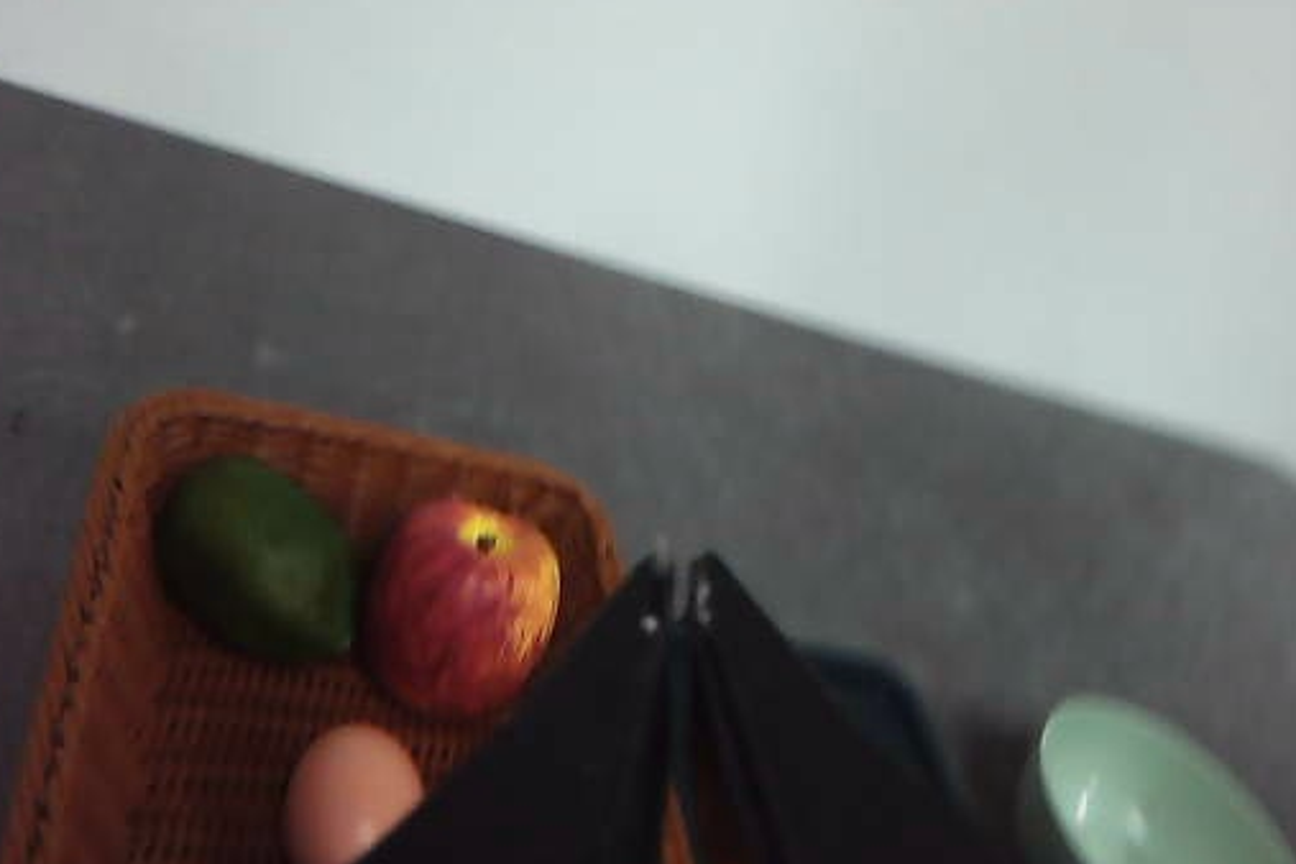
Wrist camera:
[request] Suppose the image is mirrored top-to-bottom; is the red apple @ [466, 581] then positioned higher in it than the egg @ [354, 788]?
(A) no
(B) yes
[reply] (A)
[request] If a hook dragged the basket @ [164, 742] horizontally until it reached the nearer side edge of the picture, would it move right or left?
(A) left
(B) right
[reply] (A)
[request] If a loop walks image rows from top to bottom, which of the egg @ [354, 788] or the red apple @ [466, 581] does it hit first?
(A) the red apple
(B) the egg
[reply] (A)
